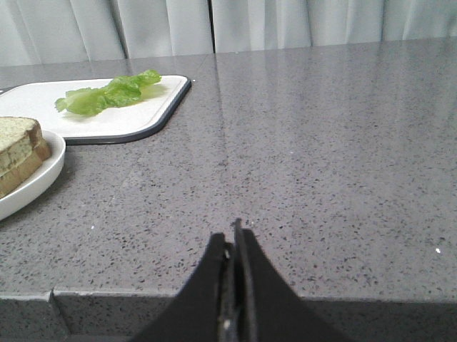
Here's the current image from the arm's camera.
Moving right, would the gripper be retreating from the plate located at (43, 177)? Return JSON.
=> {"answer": true}
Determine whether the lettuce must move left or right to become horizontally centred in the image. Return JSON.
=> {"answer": "right"}
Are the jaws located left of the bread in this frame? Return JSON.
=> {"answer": false}
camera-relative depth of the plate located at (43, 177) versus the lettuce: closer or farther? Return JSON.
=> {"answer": "closer"}
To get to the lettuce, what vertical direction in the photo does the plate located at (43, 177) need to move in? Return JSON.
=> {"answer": "up"}
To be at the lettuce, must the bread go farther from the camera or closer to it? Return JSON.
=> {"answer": "farther"}
